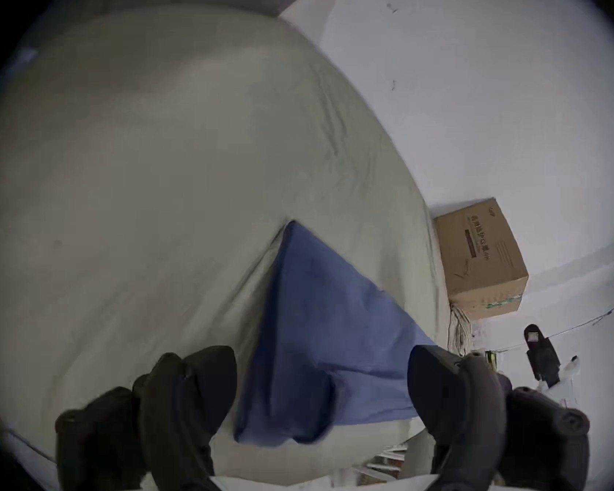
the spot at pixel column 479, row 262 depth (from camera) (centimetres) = 88
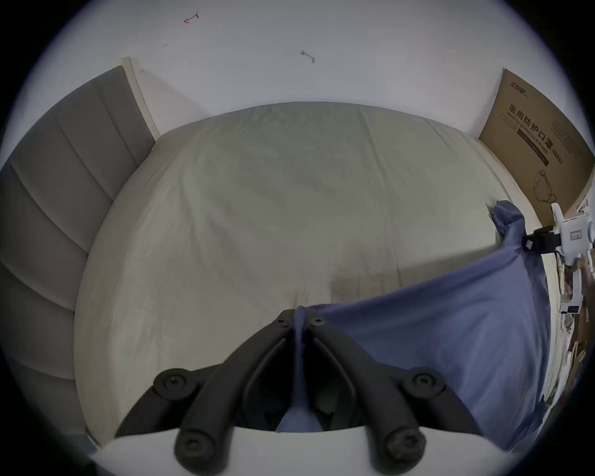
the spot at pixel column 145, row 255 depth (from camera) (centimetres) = 20
